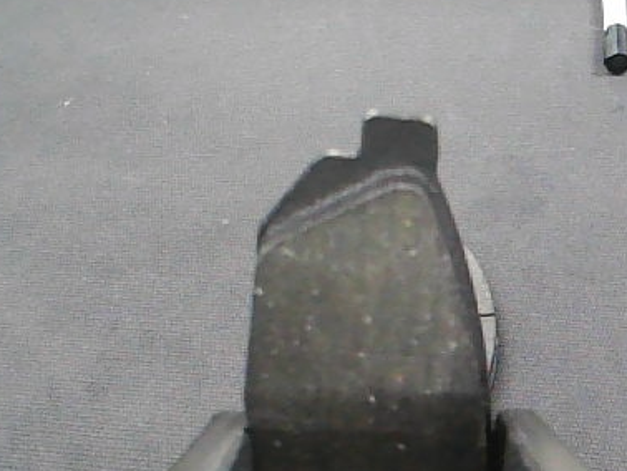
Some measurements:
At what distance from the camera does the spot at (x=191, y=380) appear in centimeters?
Close to 41.1 cm.

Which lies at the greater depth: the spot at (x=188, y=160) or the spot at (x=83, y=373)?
The spot at (x=188, y=160).

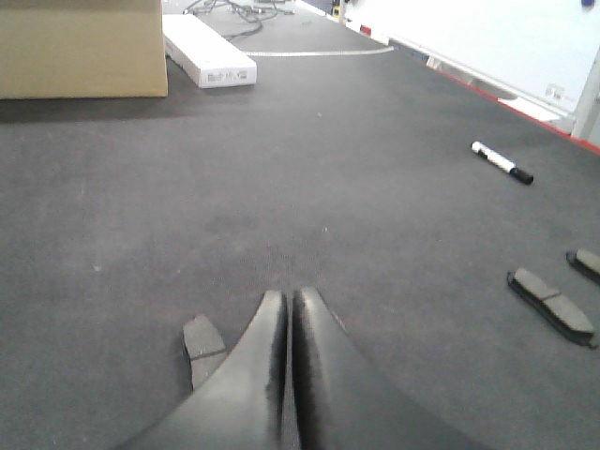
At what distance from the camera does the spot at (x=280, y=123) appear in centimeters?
Close to 90.2 cm.

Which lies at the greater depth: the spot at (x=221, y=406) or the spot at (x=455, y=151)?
The spot at (x=455, y=151).

